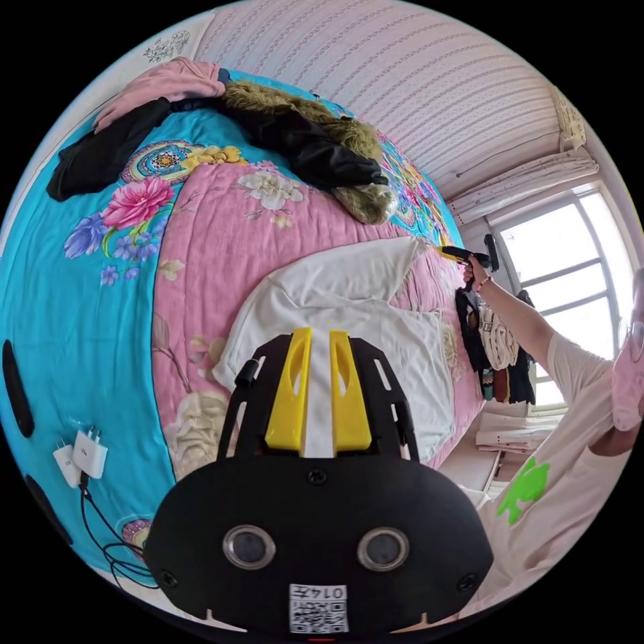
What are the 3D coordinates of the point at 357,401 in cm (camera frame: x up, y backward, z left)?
(-3.0, -7.5, -1.4)

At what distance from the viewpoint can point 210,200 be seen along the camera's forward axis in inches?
9.29

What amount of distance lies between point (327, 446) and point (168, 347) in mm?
267

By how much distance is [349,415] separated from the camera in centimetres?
7.0

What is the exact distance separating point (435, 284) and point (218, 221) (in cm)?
71.5

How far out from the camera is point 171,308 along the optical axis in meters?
0.19

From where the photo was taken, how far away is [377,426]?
0.214 ft

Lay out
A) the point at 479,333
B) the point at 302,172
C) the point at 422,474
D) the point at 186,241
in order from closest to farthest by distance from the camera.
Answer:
1. the point at 422,474
2. the point at 186,241
3. the point at 302,172
4. the point at 479,333

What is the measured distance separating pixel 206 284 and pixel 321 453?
0.971ft

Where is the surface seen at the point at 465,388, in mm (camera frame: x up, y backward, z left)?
(-267, -676, -633)

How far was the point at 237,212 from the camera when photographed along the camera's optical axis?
0.848ft

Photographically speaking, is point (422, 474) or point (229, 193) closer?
point (422, 474)

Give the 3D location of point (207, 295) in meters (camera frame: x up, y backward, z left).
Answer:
(0.043, -0.218, 0.151)

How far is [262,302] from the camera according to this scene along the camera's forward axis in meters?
0.26

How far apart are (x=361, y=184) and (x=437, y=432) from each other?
0.72m

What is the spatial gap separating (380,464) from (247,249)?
299mm

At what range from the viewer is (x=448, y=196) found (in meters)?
1.61

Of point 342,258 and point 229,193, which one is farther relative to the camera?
point 342,258

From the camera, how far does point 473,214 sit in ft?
4.73

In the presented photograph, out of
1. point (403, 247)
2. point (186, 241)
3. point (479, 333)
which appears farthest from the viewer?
point (479, 333)

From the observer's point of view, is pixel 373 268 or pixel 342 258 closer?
pixel 342 258

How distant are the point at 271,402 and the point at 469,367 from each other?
1007 millimetres

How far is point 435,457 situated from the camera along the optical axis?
464 millimetres
